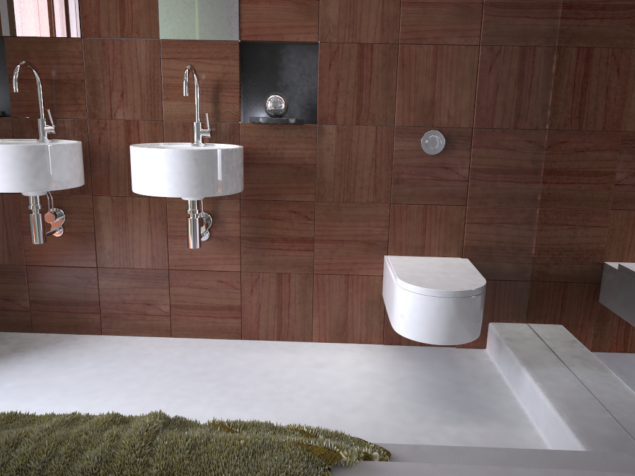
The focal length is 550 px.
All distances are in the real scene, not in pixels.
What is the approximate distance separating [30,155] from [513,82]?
71.9 inches

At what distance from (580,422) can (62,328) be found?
210 cm

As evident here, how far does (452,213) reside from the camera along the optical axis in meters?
2.30

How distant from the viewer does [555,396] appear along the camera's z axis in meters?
1.76

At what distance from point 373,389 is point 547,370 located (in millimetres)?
619

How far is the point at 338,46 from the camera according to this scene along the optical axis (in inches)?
85.6

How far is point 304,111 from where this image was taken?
235cm

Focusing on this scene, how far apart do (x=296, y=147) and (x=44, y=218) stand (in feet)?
3.46

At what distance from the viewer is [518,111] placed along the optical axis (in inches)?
86.5

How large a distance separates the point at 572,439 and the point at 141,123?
1.92 metres

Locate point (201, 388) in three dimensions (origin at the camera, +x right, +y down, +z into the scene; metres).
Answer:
(-0.43, 0.55, 2.02)

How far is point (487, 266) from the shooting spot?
7.68ft

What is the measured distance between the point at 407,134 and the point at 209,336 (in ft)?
4.04

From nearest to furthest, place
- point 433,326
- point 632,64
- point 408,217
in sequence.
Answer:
point 632,64 → point 433,326 → point 408,217

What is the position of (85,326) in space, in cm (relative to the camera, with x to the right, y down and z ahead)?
(-104, 40, 247)

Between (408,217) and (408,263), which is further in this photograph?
(408,217)

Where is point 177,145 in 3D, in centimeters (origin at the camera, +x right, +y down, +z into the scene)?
(-57, -38, 224)

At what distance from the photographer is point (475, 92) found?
2.20 m

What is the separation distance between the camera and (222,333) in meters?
2.46

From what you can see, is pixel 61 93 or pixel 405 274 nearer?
pixel 405 274

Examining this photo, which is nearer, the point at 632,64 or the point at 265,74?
the point at 632,64

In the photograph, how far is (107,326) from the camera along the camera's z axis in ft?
8.09

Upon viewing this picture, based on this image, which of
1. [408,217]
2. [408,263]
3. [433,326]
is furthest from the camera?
[408,217]
